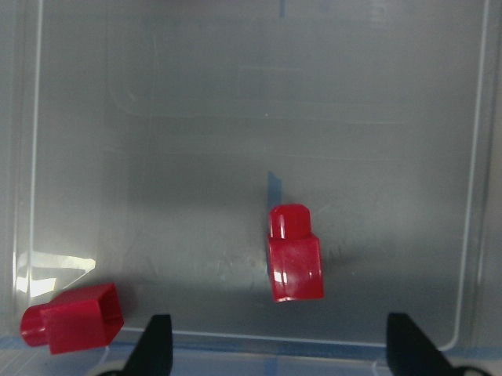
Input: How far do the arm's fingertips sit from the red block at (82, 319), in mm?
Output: 135
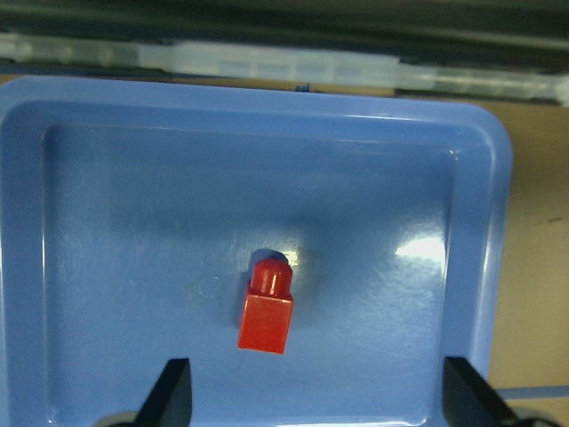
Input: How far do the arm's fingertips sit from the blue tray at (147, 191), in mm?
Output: 175
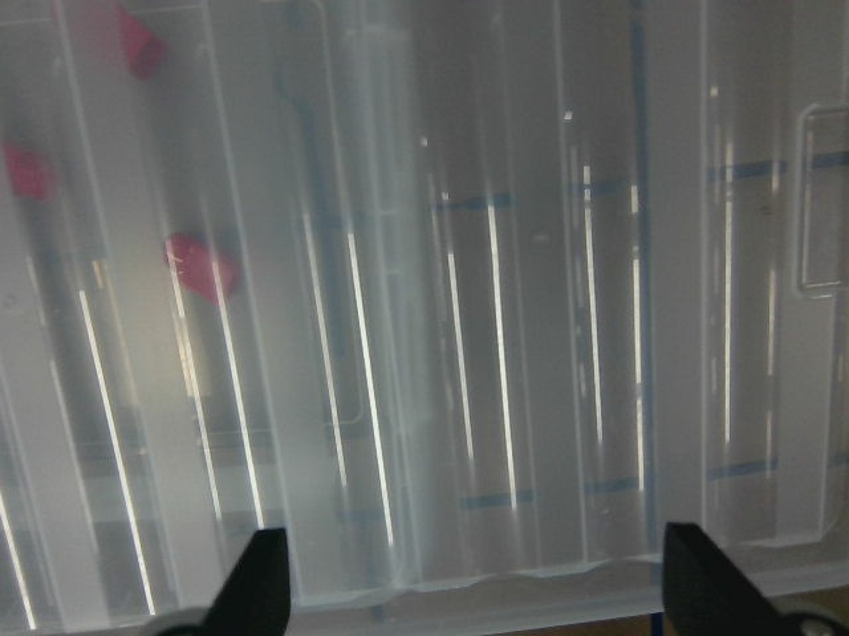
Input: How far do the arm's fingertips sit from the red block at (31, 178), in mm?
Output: 264
